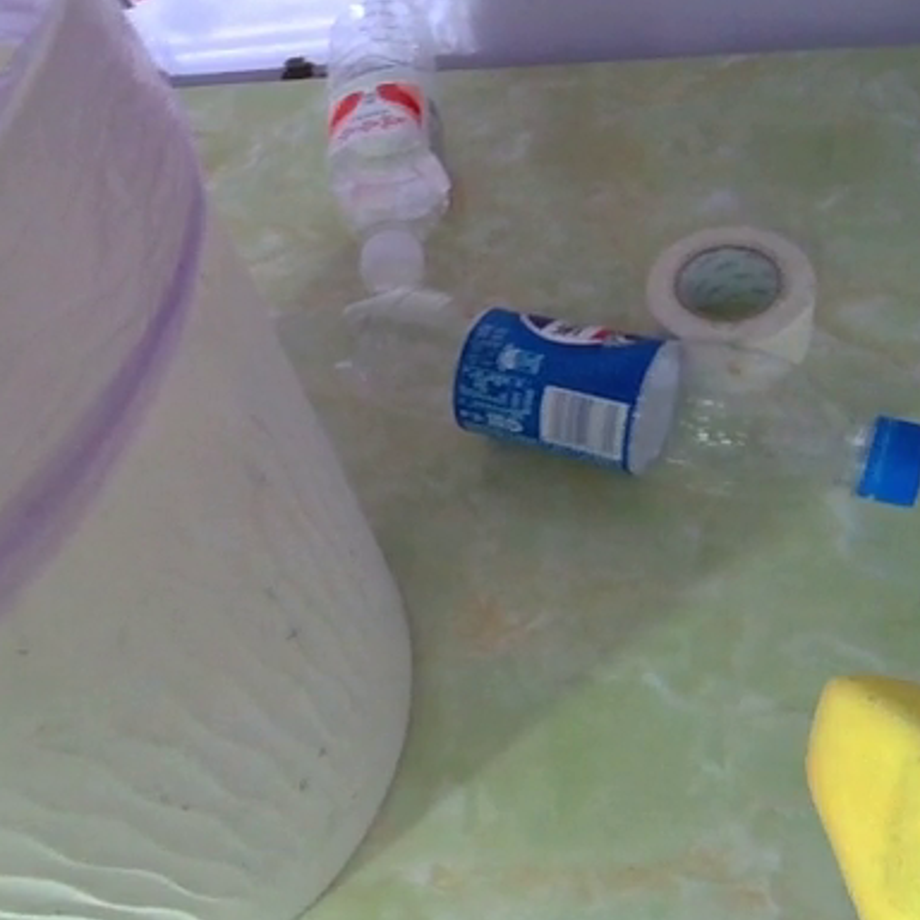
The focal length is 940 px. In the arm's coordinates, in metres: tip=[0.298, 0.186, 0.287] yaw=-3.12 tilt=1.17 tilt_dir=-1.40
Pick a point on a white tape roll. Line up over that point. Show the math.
White tape roll: pixel (731, 291)
Spot straight below the gripper: below the picture
Offset right in the picture ~ 0.098 m
Offset up in the picture ~ 0.247 m
Picture right, in the arm's axes = (cos(yaw), sin(yaw)) = (cos(-3.12), sin(-3.12)) = (-1.000, -0.022)
Picture up, in the arm's axes = (-sin(yaw), cos(yaw)) = (0.022, -1.000)
Move = offset right * picture right + offset up * picture up = 0.098 * (-1.000, -0.022) + 0.247 * (0.022, -1.000) = (-0.093, -0.249) m
Target = tip + move = (0.298, 0.186) + (-0.093, -0.249) = (0.205, -0.063) m
Distance to move = sqrt((-0.093)**2 + (-0.249)**2) = 0.266 m
Already lined up (within 0.02 m)? 0.266 >= 0.02, so no
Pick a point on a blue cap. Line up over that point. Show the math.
Blue cap: pixel (902, 442)
Spot straight below the gripper: below the picture
Offset right in the picture ~ 0.128 m
Offset up in the picture ~ 0.154 m
Picture right, in the arm's axes = (cos(yaw), sin(yaw)) = (cos(-3.12), sin(-3.12)) = (-1.000, -0.022)
Picture up, in the arm's axes = (-sin(yaw), cos(yaw)) = (0.022, -1.000)
Move = offset right * picture right + offset up * picture up = 0.128 * (-1.000, -0.022) + 0.154 * (0.022, -1.000) = (-0.125, -0.157) m
Target = tip + move = (0.298, 0.186) + (-0.125, -0.157) = (0.173, 0.029) m
Distance to move = sqrt((-0.125)**2 + (-0.157)**2) = 0.201 m
Already lined up (within 0.02 m)? 0.201 >= 0.02, so no
